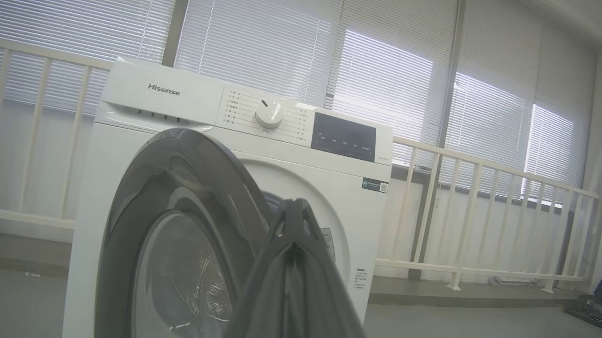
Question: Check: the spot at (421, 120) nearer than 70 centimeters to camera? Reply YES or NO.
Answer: NO

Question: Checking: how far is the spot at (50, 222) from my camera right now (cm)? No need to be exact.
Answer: 104 centimeters

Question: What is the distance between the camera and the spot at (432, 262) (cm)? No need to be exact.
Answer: 146 centimeters

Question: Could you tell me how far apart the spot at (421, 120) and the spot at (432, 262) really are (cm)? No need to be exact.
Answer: 90 centimeters

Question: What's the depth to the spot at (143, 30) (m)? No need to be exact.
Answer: 1.13 meters

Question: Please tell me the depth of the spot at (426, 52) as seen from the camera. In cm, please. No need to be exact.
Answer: 147 centimeters

